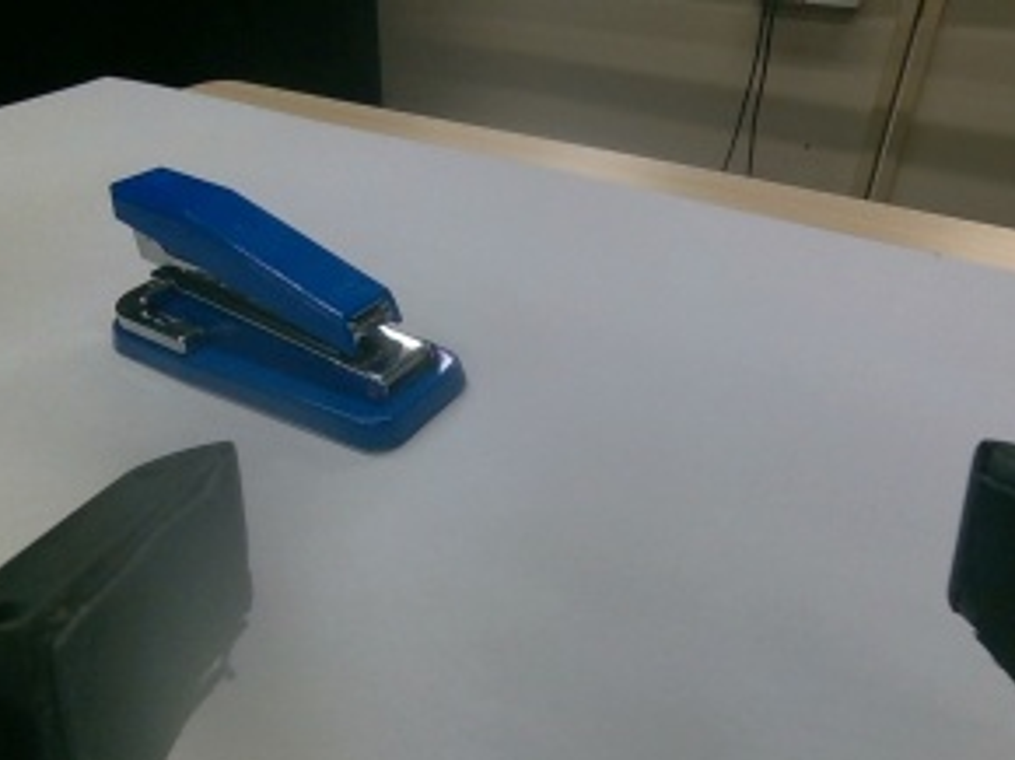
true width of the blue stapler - 0.058 metres.
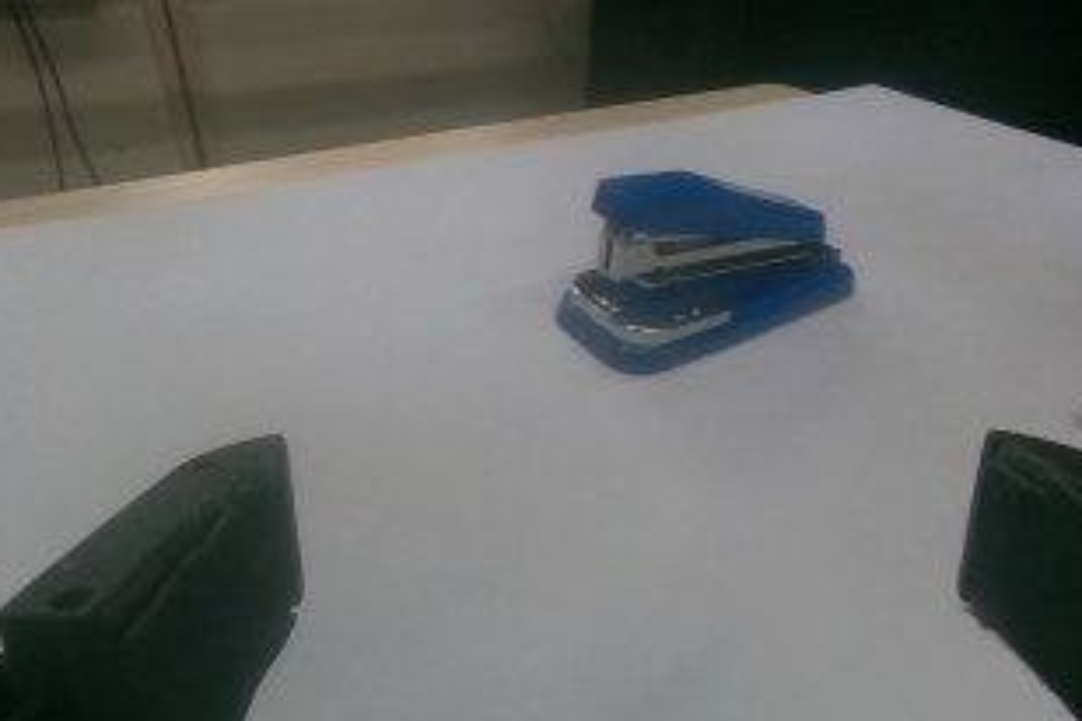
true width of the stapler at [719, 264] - 0.070 metres.
